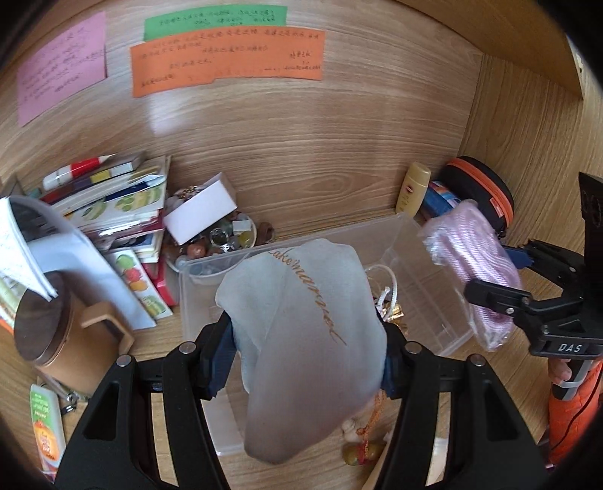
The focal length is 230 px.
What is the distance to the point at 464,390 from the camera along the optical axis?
0.051 metres

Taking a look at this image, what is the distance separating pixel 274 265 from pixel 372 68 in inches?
11.03

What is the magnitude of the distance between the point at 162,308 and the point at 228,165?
181 millimetres

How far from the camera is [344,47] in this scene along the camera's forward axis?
0.193m

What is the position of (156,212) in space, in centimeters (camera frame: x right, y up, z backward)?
(-10.9, 2.3, -15.0)

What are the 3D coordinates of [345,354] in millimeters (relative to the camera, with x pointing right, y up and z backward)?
(15, -39, -72)

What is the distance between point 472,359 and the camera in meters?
0.060

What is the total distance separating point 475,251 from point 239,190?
0.866 feet

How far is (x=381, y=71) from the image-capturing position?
226 millimetres

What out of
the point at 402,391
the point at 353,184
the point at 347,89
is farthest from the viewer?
the point at 353,184

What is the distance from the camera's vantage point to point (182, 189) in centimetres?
24.9

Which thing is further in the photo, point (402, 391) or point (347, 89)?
point (347, 89)

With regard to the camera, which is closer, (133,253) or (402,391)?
(402,391)

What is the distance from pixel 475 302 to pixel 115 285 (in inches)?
11.37

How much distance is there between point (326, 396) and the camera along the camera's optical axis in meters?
0.063

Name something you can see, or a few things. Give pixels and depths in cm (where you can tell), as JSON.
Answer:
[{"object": "white box", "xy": [200, 215], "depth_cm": 20.5}, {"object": "clear plastic box", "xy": [426, 279]}, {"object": "brown mug", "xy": [60, 332]}, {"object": "grey drawstring pouch", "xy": [305, 339], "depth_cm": 7.4}]

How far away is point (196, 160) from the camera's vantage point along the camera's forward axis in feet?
0.773

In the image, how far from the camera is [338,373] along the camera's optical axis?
68 millimetres
